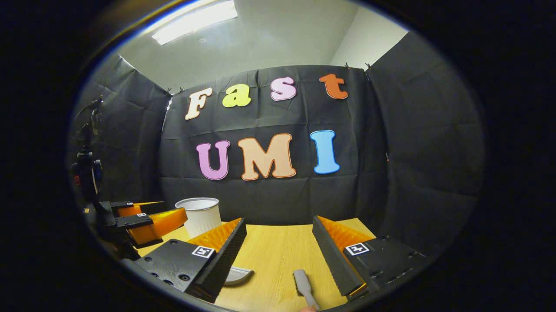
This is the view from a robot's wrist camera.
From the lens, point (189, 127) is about 69cm away.
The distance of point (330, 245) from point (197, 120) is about 87cm.
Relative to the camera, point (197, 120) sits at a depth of 69cm.
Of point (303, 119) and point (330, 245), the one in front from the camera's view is point (330, 245).
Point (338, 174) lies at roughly 62cm from the camera.
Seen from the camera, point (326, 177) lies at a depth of 62cm.
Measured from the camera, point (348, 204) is 61cm away.
